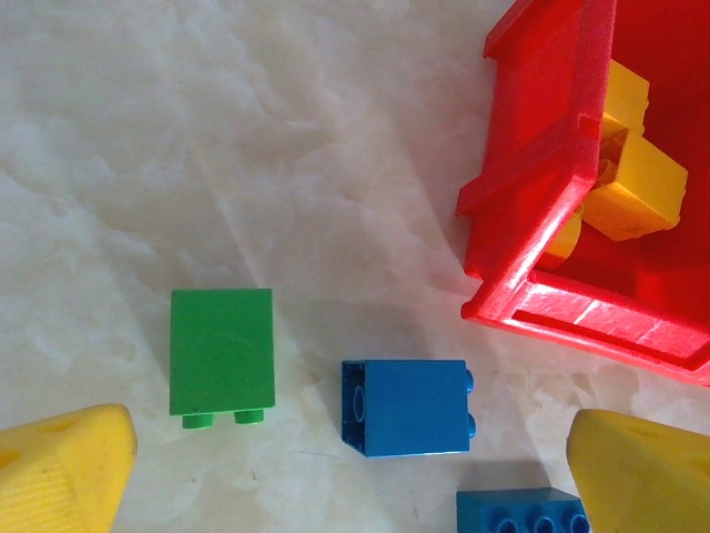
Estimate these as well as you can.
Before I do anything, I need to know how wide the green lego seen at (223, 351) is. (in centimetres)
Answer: 3.1
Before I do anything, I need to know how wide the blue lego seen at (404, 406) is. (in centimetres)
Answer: 3.1
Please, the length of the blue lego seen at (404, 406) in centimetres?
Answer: 4.9
